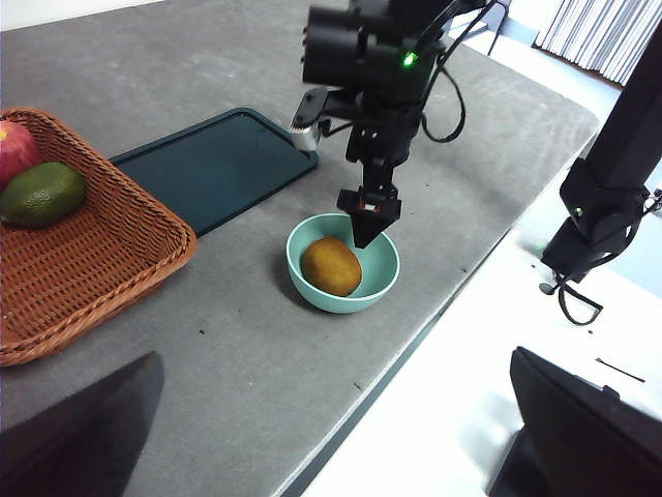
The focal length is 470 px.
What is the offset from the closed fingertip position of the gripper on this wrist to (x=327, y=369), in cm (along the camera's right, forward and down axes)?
(-1.2, 33.1, 8.6)

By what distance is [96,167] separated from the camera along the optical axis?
1.612 feet

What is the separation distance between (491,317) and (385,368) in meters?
0.15

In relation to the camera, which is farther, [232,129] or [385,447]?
[232,129]

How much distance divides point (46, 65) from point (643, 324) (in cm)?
89.0

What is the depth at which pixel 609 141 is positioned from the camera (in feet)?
1.62

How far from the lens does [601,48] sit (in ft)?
9.83

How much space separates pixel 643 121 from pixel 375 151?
26.0cm

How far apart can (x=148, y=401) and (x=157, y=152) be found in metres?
0.56

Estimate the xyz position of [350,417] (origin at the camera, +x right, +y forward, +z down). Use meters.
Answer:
(0.010, 0.429, 0.154)

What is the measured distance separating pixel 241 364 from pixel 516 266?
0.37 m

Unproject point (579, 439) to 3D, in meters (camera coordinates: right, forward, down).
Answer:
(0.047, 0.092, 0.037)

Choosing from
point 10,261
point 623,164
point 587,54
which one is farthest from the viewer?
point 587,54

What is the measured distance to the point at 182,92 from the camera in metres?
0.72

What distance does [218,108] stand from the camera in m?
0.71

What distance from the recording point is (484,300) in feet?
1.81

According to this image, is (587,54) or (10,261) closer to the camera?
(10,261)

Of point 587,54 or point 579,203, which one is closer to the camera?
point 579,203

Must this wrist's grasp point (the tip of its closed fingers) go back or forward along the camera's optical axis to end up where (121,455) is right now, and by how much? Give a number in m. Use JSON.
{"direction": "back", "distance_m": 0.020}

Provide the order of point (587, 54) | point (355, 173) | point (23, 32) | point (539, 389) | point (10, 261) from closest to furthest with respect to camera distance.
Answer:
point (539, 389) → point (10, 261) → point (355, 173) → point (23, 32) → point (587, 54)

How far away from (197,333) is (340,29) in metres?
0.30

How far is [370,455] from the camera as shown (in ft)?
1.33

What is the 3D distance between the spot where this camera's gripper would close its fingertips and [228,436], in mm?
313

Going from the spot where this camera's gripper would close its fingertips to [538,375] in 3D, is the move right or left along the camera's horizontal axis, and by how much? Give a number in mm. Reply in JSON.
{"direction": "right", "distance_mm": 44}

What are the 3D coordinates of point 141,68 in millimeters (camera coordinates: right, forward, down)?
(-310, 740, -283)

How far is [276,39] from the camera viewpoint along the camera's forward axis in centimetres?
90.0

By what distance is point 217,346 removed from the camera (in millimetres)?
447
